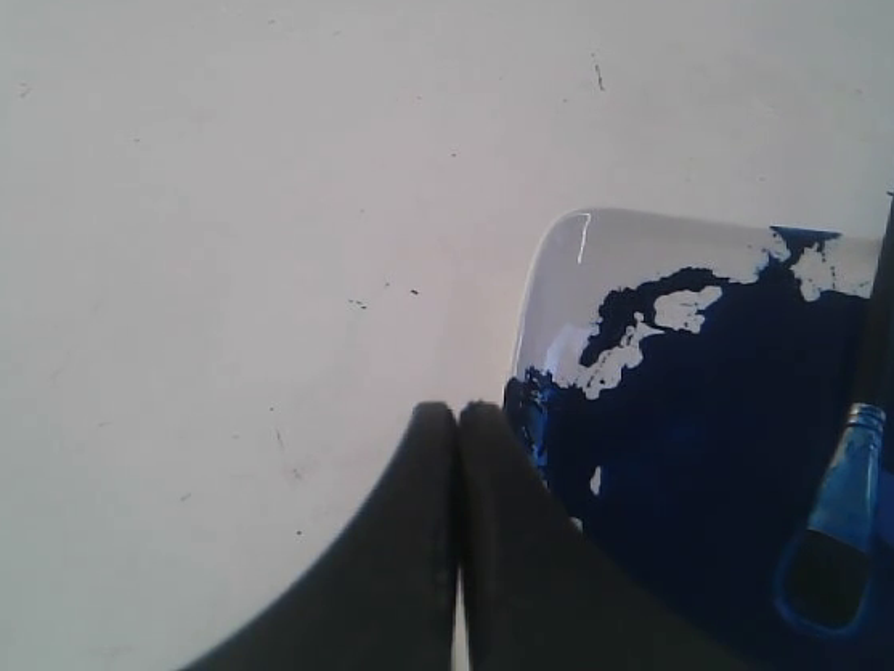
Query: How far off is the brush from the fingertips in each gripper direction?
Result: right 11.2 cm; down 10.4 cm; forward 9.1 cm
